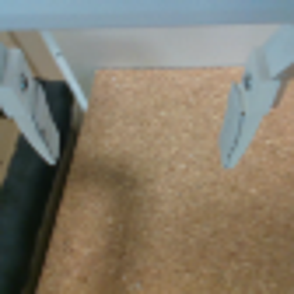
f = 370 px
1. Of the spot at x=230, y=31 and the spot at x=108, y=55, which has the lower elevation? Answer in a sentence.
It's the spot at x=108, y=55.
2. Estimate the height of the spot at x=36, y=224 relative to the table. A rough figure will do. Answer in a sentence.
It's 15cm up.
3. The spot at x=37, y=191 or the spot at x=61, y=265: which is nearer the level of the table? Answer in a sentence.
It's the spot at x=61, y=265.
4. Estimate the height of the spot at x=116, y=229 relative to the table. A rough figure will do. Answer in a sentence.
It's 0cm up.
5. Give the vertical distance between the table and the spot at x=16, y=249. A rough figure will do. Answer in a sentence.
It's 15cm up.
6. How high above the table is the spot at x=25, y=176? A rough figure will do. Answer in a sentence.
Its height is 16cm.
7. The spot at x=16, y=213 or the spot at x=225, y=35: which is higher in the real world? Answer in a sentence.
The spot at x=16, y=213 is higher.
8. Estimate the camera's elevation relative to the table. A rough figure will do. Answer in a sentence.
It's 34cm up.
